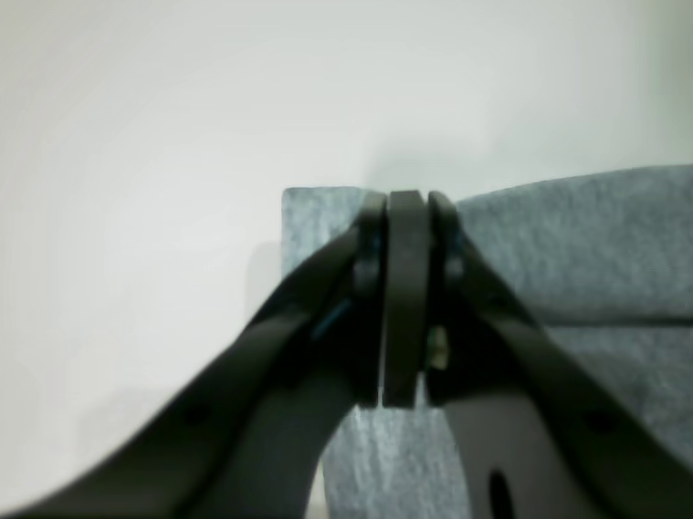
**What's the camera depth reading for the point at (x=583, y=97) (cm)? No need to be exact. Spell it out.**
Twenty-one centimetres

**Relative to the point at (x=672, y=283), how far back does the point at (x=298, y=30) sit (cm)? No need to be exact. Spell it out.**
Five centimetres

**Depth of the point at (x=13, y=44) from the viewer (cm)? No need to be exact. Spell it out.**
Twenty-three centimetres

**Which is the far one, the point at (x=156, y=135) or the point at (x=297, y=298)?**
The point at (x=156, y=135)

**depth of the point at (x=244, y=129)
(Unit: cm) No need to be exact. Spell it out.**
Twenty-two centimetres

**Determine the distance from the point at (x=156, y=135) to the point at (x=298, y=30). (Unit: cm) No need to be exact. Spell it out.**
Eight centimetres

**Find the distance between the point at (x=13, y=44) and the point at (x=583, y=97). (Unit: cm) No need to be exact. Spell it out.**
Twenty-five centimetres

